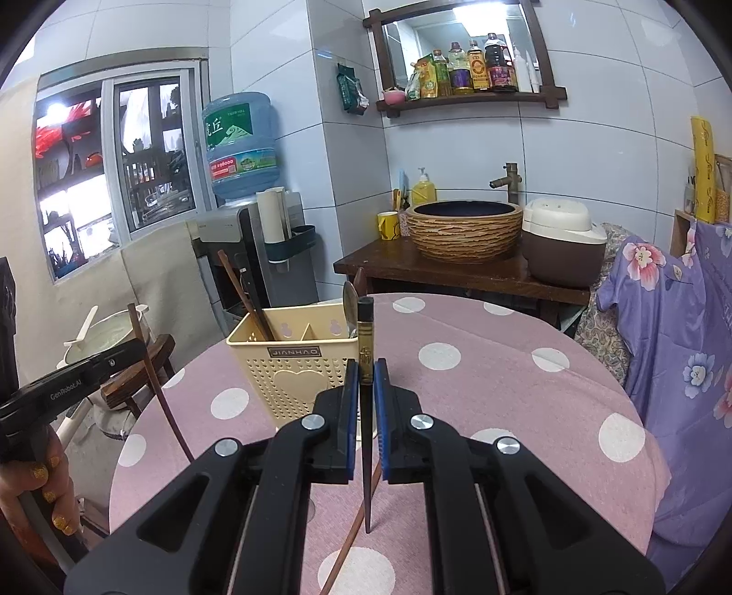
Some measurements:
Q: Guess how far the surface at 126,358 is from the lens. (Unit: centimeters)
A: 14.9 cm.
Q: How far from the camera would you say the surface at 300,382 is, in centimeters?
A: 26.8 cm.
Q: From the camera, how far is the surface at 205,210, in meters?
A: 1.003 m.
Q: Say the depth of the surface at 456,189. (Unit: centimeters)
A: 104.3 cm.
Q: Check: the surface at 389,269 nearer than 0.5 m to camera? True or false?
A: False.
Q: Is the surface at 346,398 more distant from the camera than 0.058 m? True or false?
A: True.
